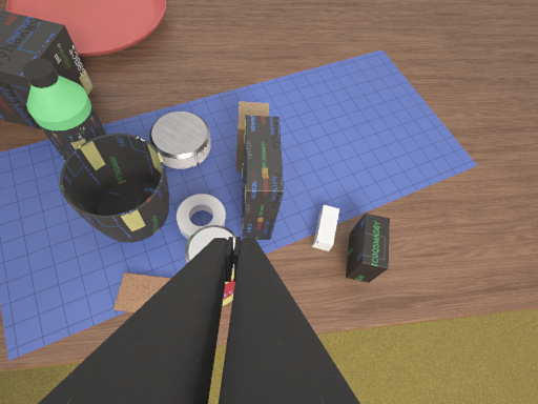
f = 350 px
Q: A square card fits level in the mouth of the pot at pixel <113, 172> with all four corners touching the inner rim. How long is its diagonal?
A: about 10.6 cm
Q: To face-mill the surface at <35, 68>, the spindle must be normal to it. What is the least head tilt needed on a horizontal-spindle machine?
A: about 90 deg
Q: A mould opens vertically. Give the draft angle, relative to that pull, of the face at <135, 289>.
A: about 90 deg
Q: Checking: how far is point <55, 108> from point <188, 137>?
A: about 16.4 cm
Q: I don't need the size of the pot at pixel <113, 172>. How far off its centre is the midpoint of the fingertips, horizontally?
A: about 21.5 cm
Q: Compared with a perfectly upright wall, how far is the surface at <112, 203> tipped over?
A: about 90 deg
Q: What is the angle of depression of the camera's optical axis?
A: about 62 deg
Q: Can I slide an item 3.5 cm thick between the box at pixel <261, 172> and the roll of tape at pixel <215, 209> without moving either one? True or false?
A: false
